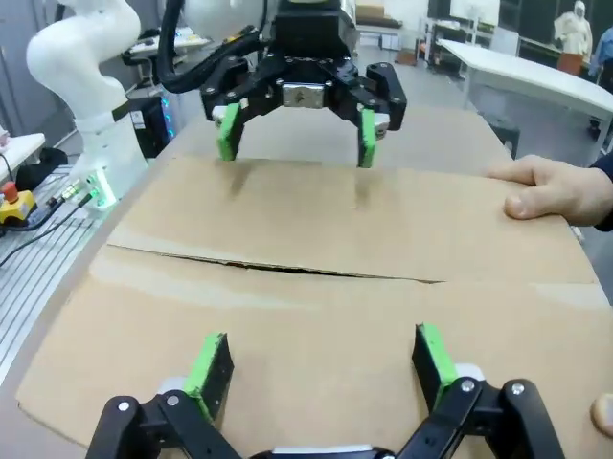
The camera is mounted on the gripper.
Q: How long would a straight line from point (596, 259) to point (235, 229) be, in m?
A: 2.136 metres
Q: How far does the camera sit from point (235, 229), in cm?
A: 21.5 centimetres
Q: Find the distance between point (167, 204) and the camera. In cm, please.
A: 23.5 centimetres
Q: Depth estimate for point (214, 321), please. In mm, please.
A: 166 millimetres
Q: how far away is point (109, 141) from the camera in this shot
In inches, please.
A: 21.9 inches
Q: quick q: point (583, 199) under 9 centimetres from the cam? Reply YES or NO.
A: NO
